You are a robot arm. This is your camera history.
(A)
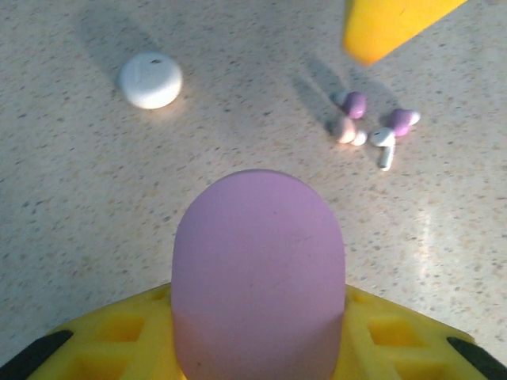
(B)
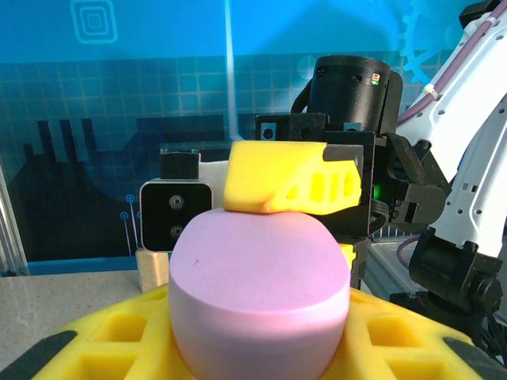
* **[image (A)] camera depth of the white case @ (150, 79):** 23 cm
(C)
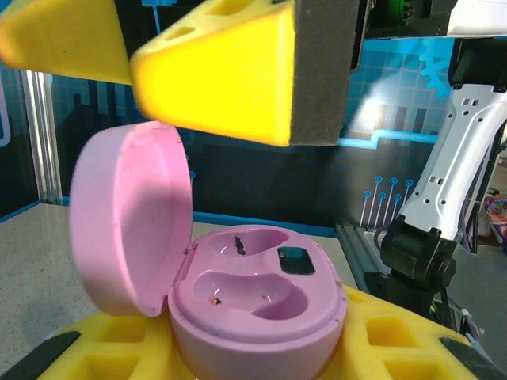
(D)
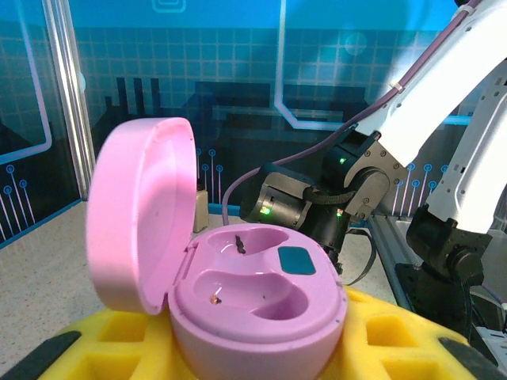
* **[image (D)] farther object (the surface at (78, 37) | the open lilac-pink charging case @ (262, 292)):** the surface at (78, 37)
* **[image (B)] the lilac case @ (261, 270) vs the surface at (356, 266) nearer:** the lilac case @ (261, 270)
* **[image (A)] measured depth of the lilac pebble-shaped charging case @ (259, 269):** 7 cm
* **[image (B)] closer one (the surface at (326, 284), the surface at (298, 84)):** the surface at (326, 284)
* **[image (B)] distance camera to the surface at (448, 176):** 27 cm
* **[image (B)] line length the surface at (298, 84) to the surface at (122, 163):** 39 cm
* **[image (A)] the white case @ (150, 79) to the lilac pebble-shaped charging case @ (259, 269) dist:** 21 cm
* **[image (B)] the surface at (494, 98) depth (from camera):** 28 cm
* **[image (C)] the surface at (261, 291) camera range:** 7 cm
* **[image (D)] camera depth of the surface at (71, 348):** 6 cm
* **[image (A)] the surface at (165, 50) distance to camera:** 27 cm
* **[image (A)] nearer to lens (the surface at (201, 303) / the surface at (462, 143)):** the surface at (201, 303)
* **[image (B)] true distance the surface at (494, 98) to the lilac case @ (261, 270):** 33 cm
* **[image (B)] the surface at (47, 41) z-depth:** 57 cm
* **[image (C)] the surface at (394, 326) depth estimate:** 7 cm
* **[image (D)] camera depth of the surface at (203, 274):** 7 cm
